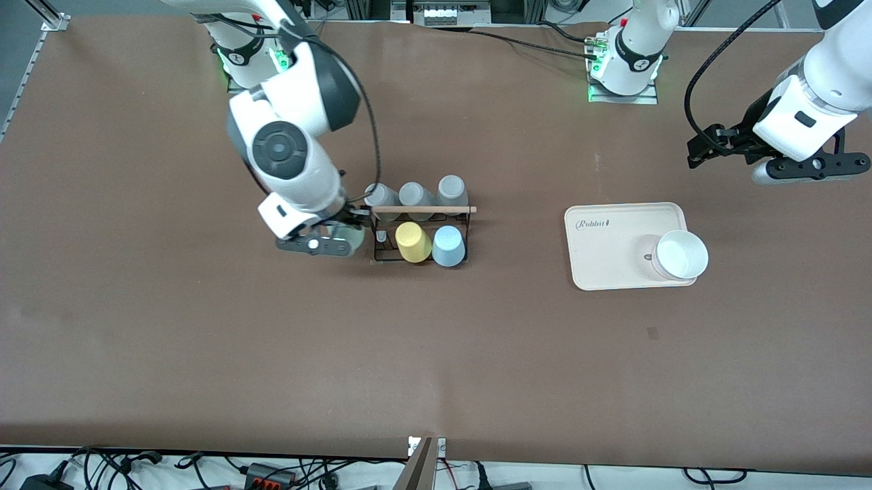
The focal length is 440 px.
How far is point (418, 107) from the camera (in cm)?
123.4
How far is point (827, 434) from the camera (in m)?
0.979
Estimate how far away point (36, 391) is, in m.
1.011
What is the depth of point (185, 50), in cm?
131.6
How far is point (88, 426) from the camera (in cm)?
98.2
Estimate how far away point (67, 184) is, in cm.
117.9
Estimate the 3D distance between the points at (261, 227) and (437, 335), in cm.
52.5
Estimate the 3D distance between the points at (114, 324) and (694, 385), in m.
1.359
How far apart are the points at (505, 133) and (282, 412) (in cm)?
89.5
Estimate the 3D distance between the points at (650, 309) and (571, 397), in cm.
28.9
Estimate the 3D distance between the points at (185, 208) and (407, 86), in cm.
67.8
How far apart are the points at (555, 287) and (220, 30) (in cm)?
102.7
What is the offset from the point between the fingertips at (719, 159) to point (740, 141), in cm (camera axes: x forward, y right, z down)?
-9.0, -2.9, -0.7
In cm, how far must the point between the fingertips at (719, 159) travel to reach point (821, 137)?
21.9
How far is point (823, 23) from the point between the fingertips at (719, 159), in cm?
26.5
